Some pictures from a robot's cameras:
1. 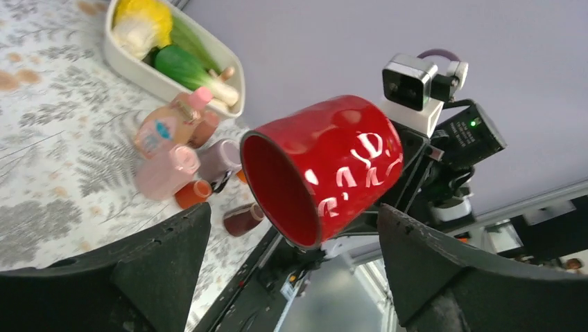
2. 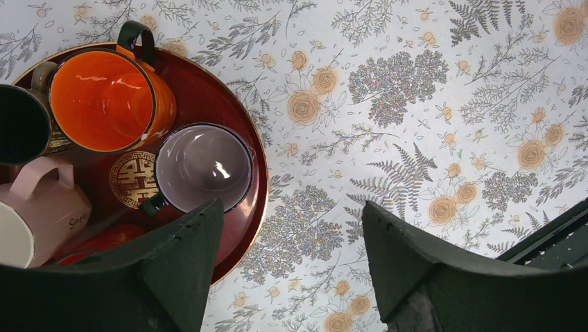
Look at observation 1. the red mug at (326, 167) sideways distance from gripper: right by 1.9 cm
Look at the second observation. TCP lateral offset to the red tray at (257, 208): left by 4.4 cm
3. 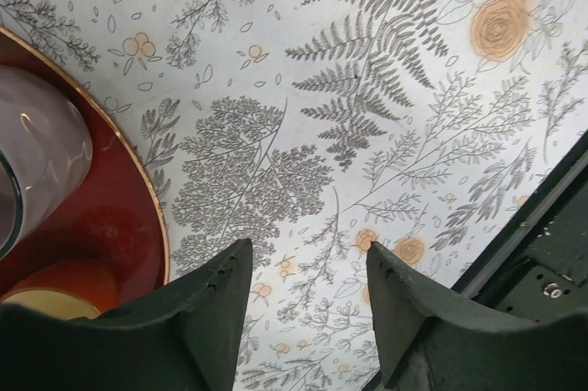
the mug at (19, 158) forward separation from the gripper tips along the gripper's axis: 2.8 cm
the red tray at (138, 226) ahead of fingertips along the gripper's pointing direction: 6.9 cm
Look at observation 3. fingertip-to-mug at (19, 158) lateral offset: left by 12.0 cm
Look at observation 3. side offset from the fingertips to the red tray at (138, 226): left by 12.2 cm
